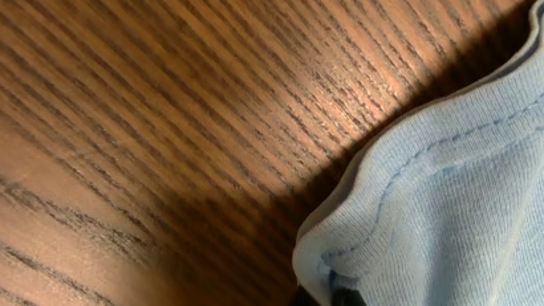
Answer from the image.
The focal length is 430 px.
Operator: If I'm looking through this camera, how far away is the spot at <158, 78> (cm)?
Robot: 8.6
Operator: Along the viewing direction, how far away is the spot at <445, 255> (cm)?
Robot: 9.5
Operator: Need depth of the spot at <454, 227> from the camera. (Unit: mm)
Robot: 94
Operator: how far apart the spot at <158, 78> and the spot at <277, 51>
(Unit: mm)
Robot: 24
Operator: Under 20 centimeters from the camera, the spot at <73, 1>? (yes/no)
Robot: yes
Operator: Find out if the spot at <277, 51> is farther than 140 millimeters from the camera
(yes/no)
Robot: no
